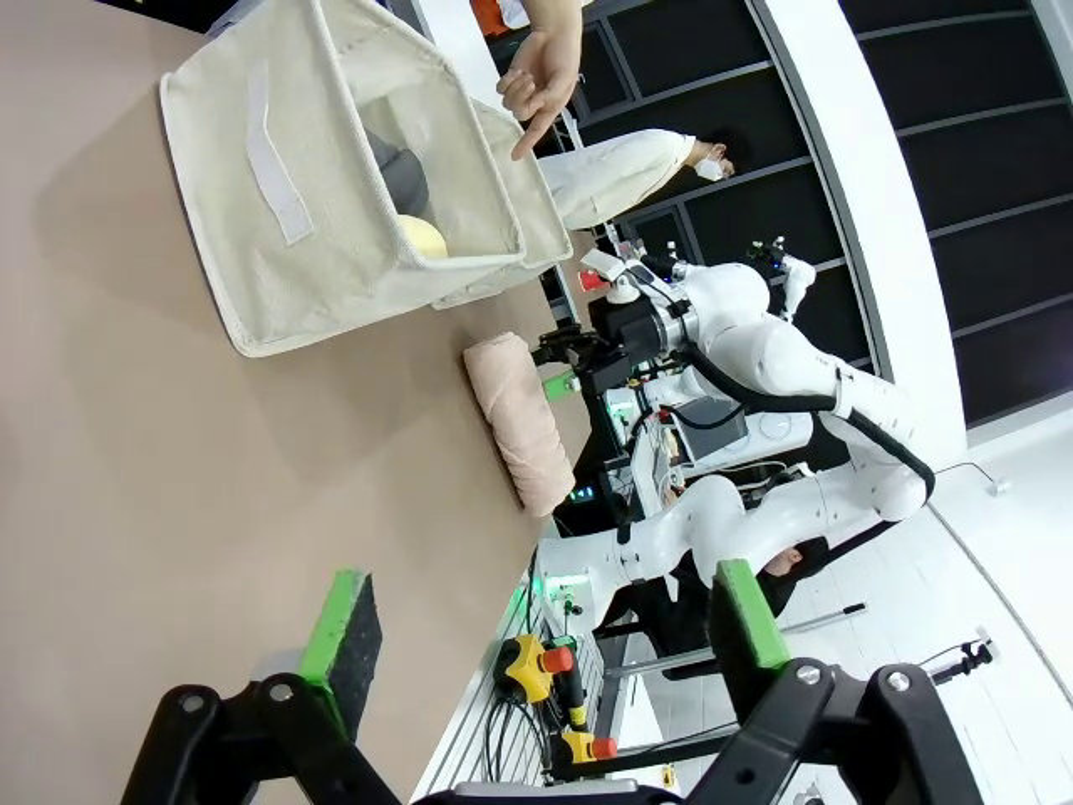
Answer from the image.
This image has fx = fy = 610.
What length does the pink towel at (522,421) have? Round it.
21 cm.

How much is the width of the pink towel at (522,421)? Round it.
8 cm.

